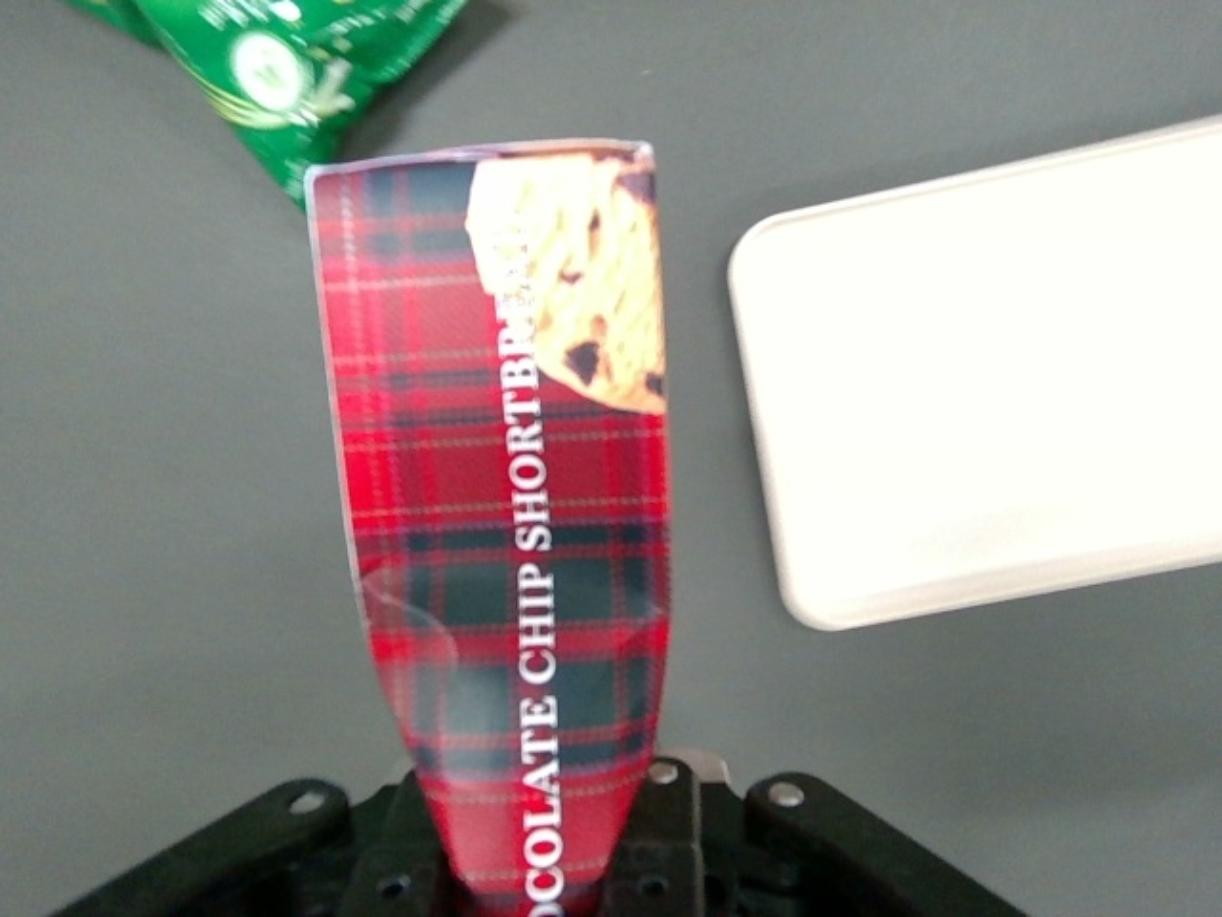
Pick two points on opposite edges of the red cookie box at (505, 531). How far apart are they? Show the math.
Actual span: about 3.5 cm
Edge pixels: (349, 542), (669, 521)
Span in the image = sqrt((669 - 349)^2 + (542 - 521)^2) = 321 px
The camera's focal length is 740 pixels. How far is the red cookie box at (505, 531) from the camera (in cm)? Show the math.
Depth = focal length * actual span / span in the image = 740 * 3.5 / 321 = 8.1 cm
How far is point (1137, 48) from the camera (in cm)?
43.2
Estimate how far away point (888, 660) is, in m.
0.498
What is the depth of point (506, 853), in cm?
8.6
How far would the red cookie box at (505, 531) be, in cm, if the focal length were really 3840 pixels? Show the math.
Depth = focal length * actual span / span in the image = 3840 * 3.5 / 321 = 41.9 cm
